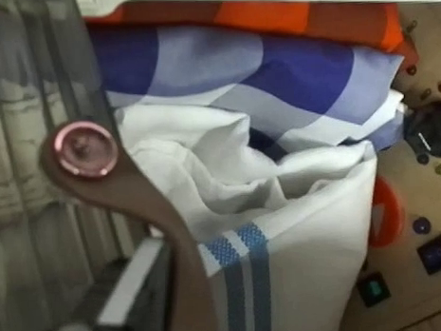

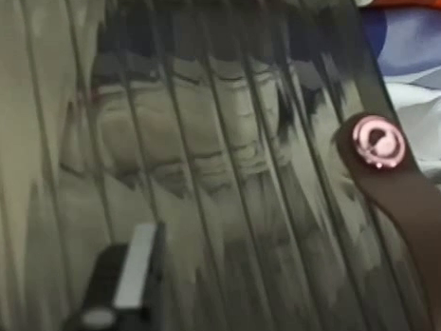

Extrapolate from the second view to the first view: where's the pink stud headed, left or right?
left
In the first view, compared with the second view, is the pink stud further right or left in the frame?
left
